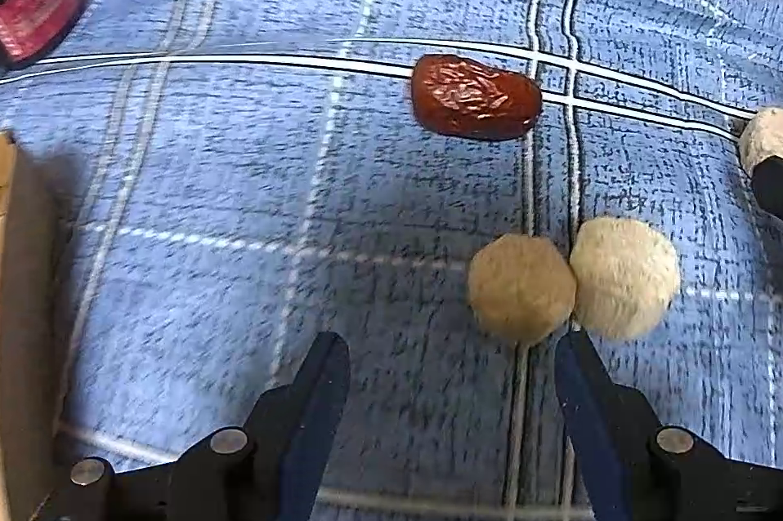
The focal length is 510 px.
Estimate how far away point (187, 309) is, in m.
0.135
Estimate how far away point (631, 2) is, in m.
0.202
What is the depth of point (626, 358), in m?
0.138
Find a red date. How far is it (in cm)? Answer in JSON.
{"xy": [475, 96], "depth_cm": 15.5}
